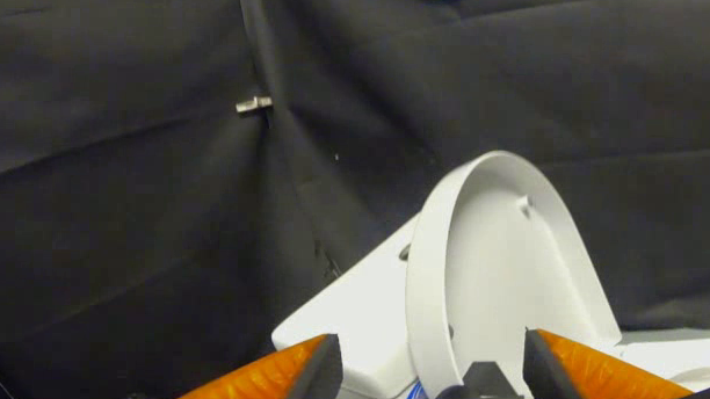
how far away is the surface at (294, 100) from the camera in this shot
No need to be exact.
Answer: 117 cm
Am I right that the surface at (611, 273) is closer to the camera than the surface at (292, 57), or not? Answer yes or no.
Answer: yes
Looking at this photo, what's the depth of the surface at (396, 182)? No need to be exact.
Answer: 107 cm
I want to know how far the surface at (506, 40) is from the camera. No need to be exact.
Answer: 73 cm
Which one is deeper in the image, the surface at (261, 213) or the surface at (433, 323)?
Answer: the surface at (261, 213)
From the surface at (506, 40), how far is the surface at (433, 323)? No need to be exact.
Answer: 77 cm
